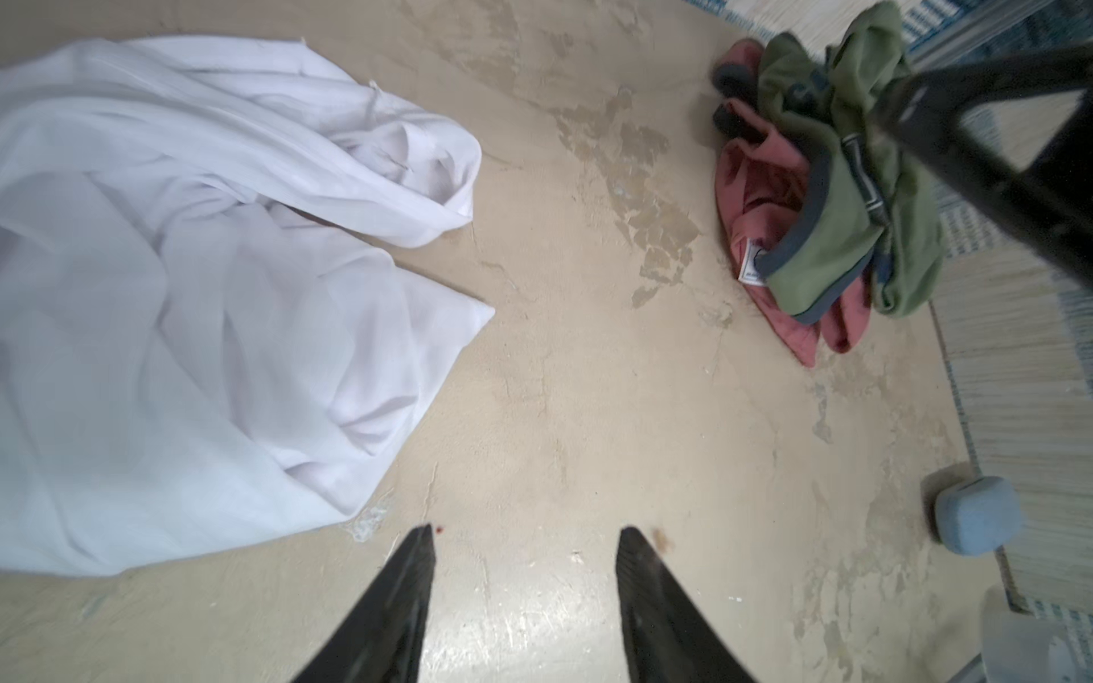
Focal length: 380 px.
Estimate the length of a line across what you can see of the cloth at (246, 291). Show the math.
True span ≈ 24.5 cm
Opposite edges: (246, 39), (246, 544)
Span in the image = 544 − 39 = 505 px
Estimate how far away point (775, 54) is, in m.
0.385
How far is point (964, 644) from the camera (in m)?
0.416
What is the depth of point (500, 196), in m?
0.282
